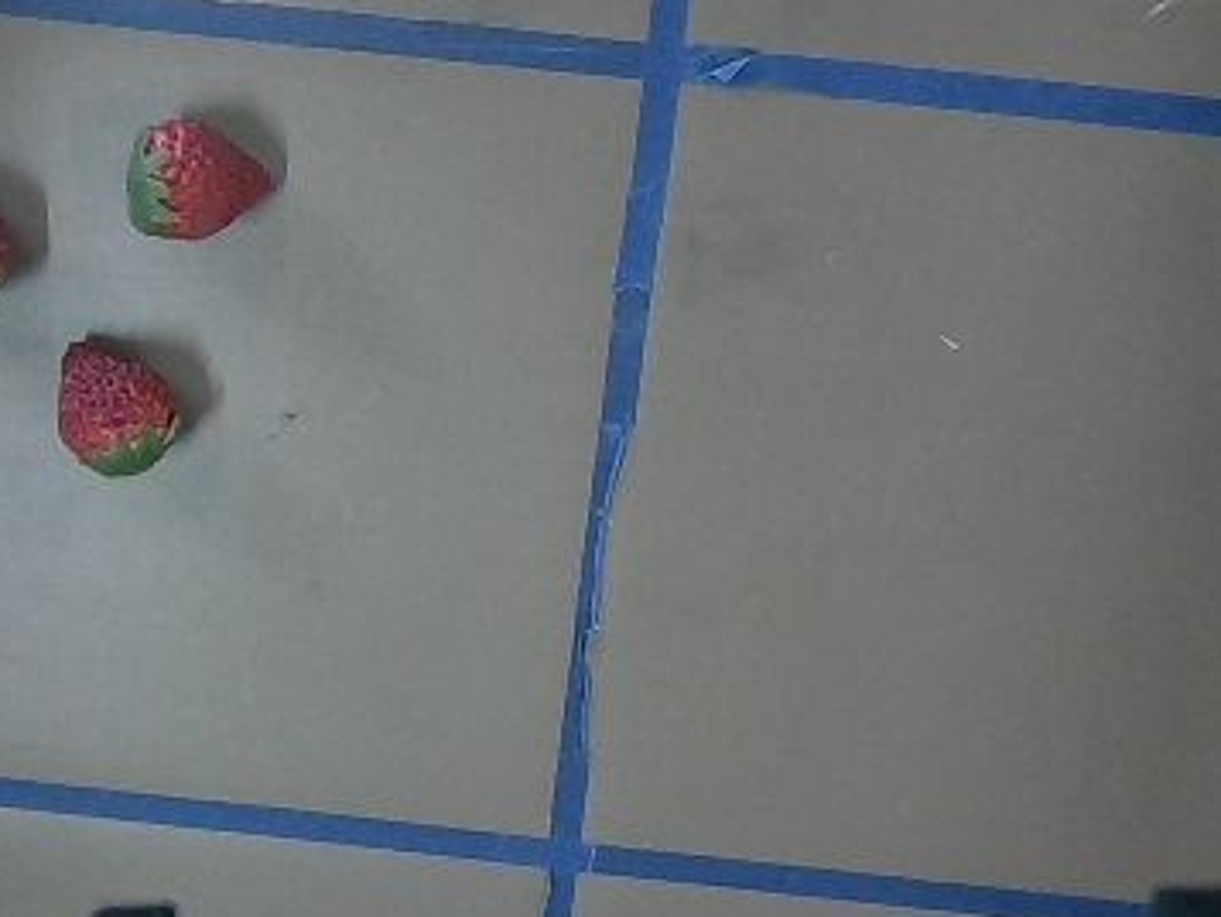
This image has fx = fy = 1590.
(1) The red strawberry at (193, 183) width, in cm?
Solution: 3.9 cm, roughly.
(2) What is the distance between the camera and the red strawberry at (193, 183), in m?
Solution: 0.404 m from the camera.
